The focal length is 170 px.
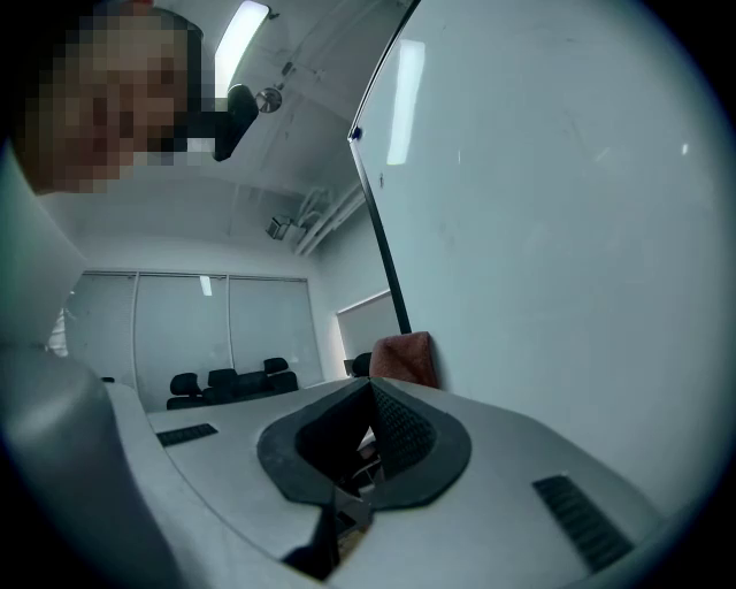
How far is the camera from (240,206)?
2.121 meters

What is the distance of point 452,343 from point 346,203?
83.23 inches

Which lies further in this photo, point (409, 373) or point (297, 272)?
point (297, 272)

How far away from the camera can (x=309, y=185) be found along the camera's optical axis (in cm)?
238.2

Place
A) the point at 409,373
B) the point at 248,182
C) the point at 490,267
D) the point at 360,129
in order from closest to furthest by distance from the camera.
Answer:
the point at 490,267
the point at 409,373
the point at 360,129
the point at 248,182

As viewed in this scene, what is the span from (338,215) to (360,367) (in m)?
1.767

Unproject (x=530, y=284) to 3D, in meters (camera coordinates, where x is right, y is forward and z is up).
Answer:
(0.101, 0.088, 0.004)

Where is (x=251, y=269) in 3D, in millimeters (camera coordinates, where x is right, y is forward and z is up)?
(-1657, 2095, 294)

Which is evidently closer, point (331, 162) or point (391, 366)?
point (391, 366)

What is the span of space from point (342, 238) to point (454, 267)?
2.569 meters

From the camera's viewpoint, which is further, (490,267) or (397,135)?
(397,135)

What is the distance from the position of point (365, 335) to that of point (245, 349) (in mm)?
1553

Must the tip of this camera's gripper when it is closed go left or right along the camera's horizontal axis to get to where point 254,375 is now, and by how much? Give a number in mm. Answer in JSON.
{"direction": "left", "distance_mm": 1028}

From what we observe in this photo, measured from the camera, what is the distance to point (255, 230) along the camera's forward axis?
88.74 inches

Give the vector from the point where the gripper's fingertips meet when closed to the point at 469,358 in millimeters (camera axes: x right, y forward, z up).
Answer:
(94, 30, -7)

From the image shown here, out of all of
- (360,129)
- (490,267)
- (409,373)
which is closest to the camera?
(490,267)

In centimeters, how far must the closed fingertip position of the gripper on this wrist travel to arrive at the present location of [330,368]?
268.8

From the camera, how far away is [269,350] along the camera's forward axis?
6.496 feet

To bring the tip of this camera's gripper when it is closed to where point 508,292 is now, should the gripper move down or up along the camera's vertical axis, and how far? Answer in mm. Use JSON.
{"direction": "up", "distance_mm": 52}

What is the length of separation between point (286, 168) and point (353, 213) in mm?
1164

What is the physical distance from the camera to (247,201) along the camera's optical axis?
86.89 inches

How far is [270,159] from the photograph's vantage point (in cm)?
176.9

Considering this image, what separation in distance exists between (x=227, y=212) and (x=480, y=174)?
3061 millimetres

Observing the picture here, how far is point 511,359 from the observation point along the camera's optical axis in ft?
0.335

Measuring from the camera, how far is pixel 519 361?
0.316 feet

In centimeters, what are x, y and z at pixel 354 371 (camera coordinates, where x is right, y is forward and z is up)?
(-12.5, 118.7, -57.9)

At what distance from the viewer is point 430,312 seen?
0.177 metres
